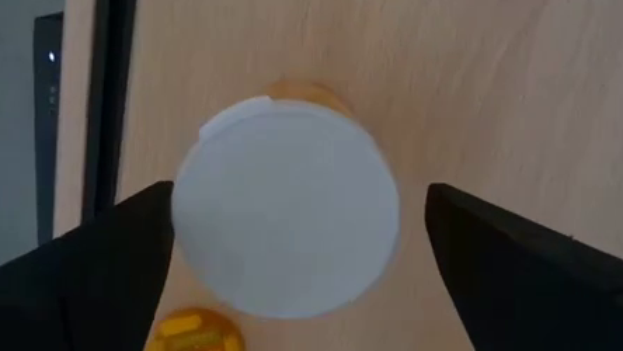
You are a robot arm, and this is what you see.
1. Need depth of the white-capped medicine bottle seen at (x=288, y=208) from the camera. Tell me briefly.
8.2 cm.
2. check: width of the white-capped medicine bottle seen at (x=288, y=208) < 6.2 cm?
Yes
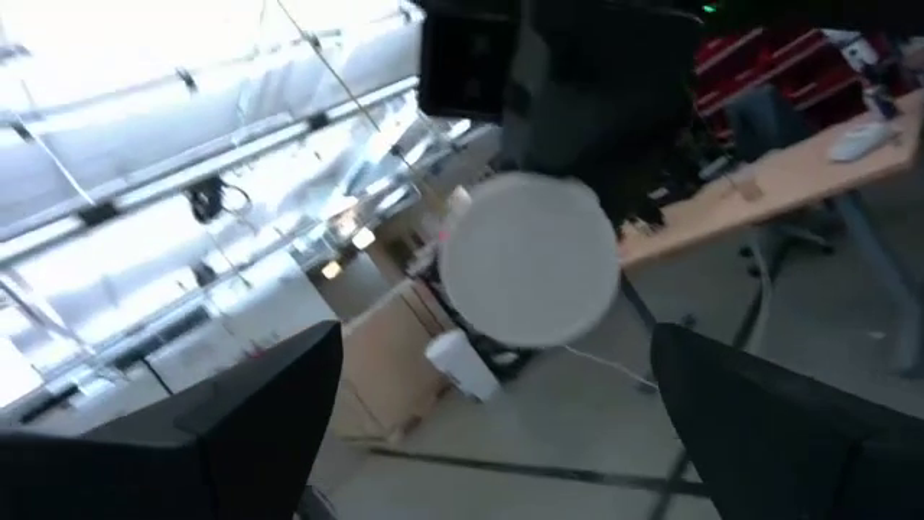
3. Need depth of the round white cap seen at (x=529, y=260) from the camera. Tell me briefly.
11.5 cm.
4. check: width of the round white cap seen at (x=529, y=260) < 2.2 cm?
No
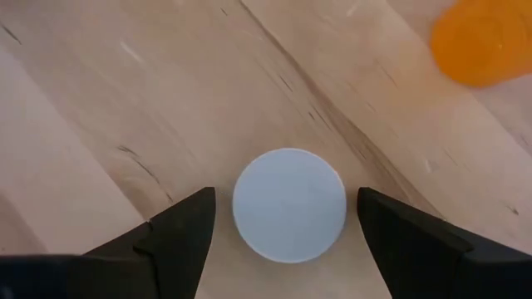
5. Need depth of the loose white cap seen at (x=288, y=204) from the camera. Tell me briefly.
10.4 cm.
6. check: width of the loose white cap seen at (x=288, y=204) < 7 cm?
Yes
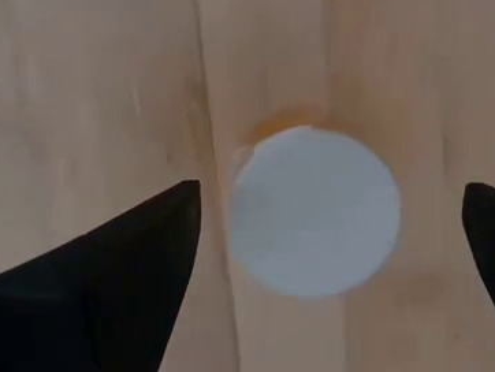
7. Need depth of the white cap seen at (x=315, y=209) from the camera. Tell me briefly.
11.7 cm.
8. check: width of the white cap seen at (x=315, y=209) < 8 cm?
Yes
